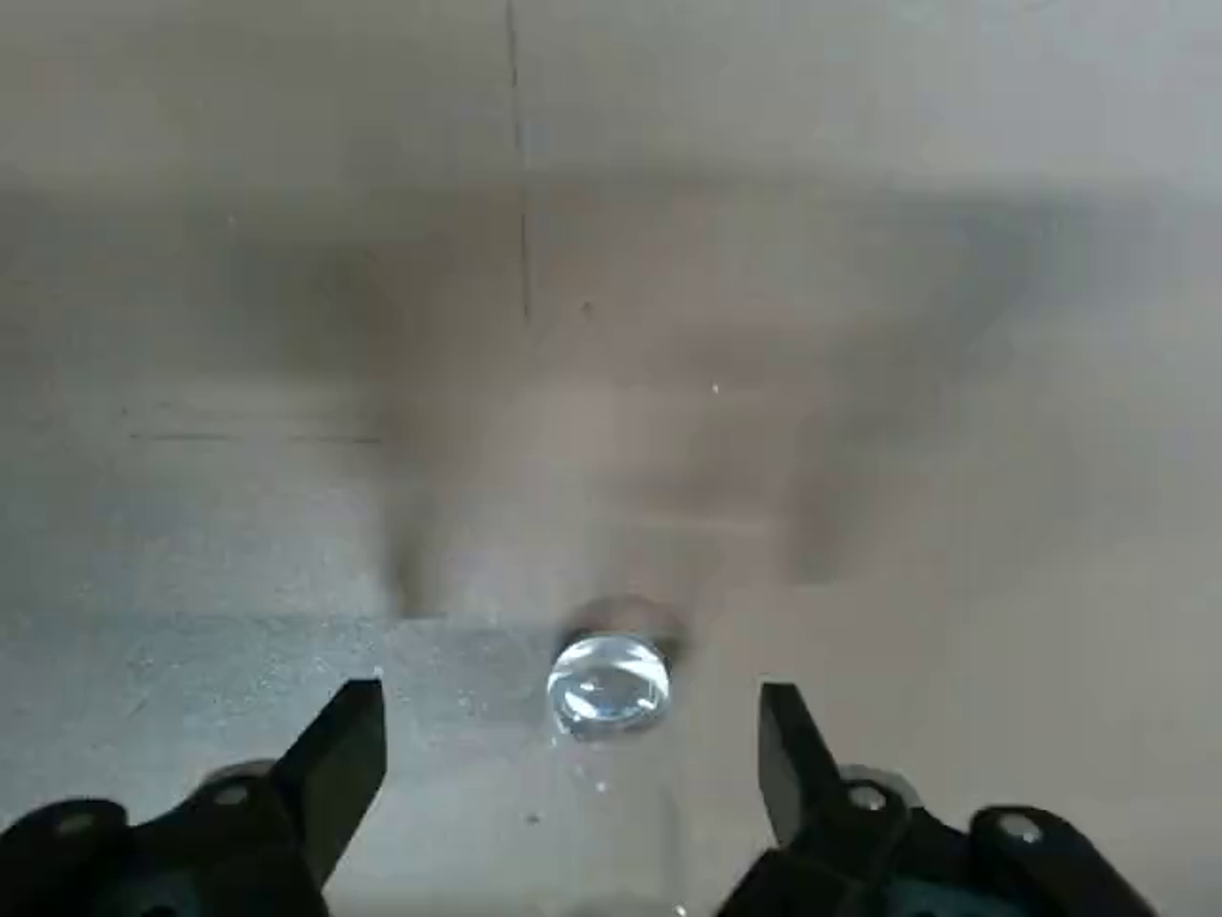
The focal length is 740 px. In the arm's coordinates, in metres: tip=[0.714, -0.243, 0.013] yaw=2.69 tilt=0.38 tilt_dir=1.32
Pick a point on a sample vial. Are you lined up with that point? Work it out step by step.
Sample vial: at (606, 682)
Where the gripper would land: (574, 670)
Gap right in the picture ≈ 0.008 m
Gap up in the picture ≈ -0.004 m
Picture right, in the arm's axes = (cos(yaw), sin(yaw)) = (cos(2.69), sin(2.69)) = (-0.900, 0.436)
Picture up, in the arm's axes = (-sin(yaw), cos(yaw)) = (-0.436, -0.900)
Move = gap right × picture right + gap up × picture up = 0.008 × (-0.900, 0.436) + (-0.004) × (-0.436, -0.900) = (-0.005, 0.007) m
Target = tip + move = (0.714, -0.243) + (-0.005, 0.007) = (0.709, -0.236) m
Length of the move = √((-0.005)² + 0.007²) = 0.009 m
Lined up (within 0.02 m)? 0.009 < 0.02, so yes
